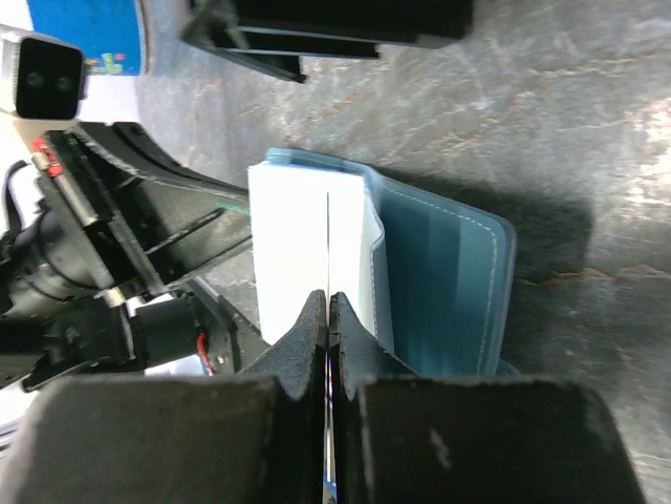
Which of pixel [554, 144] and pixel [16, 389] is at the greater distance from the camera? Answer in JSON.
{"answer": "pixel [16, 389]"}
From where the camera is, is pixel [274, 104] the more distant one compared to pixel [430, 321]? Answer in JSON.
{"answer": true}
Depth of pixel [337, 233] from the viewer in cm? Answer in JSON.
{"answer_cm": 17.1}
I want to know how far pixel [293, 66] is from the camera. Report lengths in cm. Answer in JSON.
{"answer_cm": 12.9}
Tell me the distance from the viewpoint to pixel [343, 134]. Report lengths in cm. Answer in JSON.
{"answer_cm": 18.0}
Using depth, how far is pixel [16, 389] from pixel [274, 104] in cm? Answer in JSON.
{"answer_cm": 31.4}
